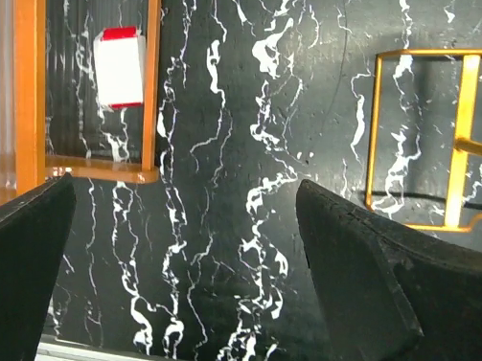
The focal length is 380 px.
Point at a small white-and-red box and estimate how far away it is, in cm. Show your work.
Position in the image: (119, 49)
Opposite edges: (119, 28), (119, 107)
Size in the image = 107 - 28 = 79 px
Actual size ~ 8.0 cm
Depth = focal length * actual size / size in the image = 380 * 8.0 / 79 = 38.5 cm
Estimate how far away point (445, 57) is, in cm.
33.5
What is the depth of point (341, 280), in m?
0.103
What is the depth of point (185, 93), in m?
0.391
